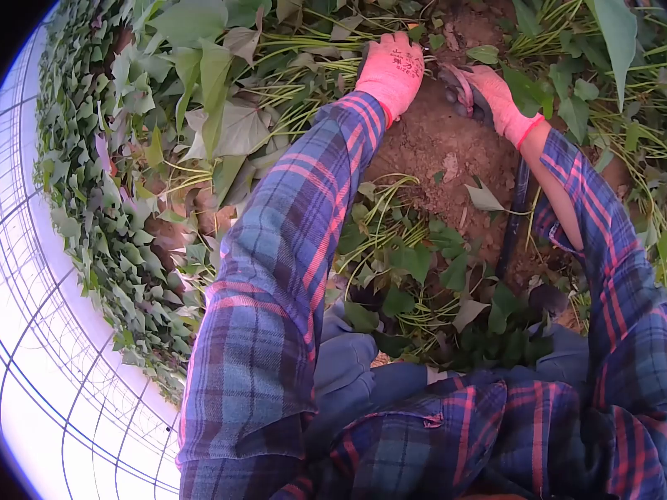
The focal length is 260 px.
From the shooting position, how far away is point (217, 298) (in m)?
0.163

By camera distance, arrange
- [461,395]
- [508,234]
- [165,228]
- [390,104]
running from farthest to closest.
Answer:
[165,228]
[508,234]
[390,104]
[461,395]

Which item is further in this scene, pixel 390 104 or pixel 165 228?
pixel 165 228

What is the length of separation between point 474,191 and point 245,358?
352 millimetres

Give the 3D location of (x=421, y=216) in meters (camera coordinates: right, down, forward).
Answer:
(0.149, -0.058, 0.419)

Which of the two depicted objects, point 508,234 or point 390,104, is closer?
point 390,104

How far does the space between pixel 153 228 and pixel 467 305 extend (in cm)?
88.7

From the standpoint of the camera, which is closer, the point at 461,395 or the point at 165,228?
the point at 461,395

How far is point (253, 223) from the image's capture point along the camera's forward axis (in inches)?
7.33

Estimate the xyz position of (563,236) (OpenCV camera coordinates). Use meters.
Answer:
(0.289, -0.020, 0.229)

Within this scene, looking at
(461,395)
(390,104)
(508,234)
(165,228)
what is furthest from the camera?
(165,228)

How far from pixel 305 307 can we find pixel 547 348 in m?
0.386

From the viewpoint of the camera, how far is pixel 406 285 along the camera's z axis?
0.533 m

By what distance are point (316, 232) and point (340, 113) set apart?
0.126 metres

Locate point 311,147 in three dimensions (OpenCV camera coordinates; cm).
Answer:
(-2.0, -9.0, 21.4)

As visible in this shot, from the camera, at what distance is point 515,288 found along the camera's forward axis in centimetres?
43.8

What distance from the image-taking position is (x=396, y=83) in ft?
0.849

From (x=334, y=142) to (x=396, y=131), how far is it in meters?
0.254

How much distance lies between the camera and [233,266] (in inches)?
6.83

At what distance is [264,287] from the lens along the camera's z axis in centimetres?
15.7

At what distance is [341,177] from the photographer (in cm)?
22.1

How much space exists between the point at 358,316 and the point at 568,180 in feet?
1.159

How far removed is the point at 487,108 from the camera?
0.243 meters
